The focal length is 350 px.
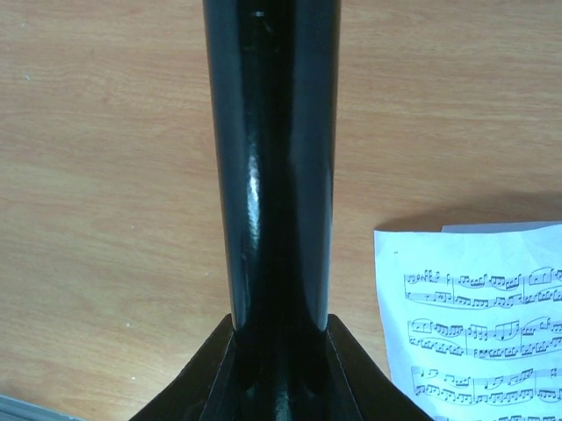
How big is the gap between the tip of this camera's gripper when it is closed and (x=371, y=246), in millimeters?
249

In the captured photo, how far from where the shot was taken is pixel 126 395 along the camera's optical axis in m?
0.390

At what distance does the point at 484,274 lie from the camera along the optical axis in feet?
0.916

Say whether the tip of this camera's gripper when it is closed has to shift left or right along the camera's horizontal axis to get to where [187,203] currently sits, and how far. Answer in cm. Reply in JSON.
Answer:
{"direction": "left", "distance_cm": 9.7}

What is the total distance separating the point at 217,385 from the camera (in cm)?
6.2

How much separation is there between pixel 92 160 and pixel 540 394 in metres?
0.495

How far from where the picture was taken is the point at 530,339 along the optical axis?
0.939 ft

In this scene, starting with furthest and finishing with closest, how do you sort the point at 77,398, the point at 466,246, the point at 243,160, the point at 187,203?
the point at 77,398, the point at 187,203, the point at 466,246, the point at 243,160

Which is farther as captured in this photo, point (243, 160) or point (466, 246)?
point (466, 246)

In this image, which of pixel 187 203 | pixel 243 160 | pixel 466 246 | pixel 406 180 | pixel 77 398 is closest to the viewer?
pixel 243 160

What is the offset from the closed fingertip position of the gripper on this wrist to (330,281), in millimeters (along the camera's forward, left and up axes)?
(243, -50, -39)

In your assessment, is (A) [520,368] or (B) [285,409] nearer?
(B) [285,409]

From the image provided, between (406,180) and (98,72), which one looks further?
(98,72)

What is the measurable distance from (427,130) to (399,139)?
2.5 cm

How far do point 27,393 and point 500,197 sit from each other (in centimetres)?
56.8

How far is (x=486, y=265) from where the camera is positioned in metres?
0.278

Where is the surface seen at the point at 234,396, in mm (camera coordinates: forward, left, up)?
(78, 10, -43)

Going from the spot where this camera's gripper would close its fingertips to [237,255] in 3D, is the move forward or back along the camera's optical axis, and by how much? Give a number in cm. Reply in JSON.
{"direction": "back", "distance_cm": 2.3}

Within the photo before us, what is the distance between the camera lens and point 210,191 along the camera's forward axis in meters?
0.361

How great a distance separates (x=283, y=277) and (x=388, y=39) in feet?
1.040

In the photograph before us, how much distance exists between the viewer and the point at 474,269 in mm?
281

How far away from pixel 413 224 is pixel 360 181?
0.062 m

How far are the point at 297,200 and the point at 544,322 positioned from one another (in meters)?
0.320

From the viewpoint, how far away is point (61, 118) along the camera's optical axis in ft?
1.295

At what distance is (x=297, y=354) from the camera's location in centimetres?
7.7

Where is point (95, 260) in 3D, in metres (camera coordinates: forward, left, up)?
(0.393, 0.210, -0.061)

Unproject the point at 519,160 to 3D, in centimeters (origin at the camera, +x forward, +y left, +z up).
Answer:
(29.9, -21.1, 4.1)
